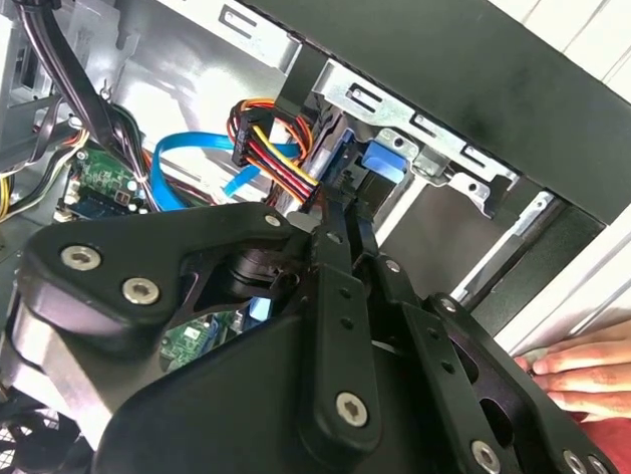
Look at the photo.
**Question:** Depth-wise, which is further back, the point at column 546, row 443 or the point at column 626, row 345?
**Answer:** The point at column 626, row 345.

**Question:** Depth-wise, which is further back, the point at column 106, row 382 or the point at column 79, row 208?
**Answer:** The point at column 79, row 208.

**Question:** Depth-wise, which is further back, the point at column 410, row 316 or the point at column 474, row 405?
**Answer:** The point at column 410, row 316.

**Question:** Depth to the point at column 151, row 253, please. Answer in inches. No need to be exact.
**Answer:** 3 inches.

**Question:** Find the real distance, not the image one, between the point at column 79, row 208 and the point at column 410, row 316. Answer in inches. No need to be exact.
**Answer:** 11 inches.

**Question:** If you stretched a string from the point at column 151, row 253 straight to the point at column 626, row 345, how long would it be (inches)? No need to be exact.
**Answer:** 17 inches.

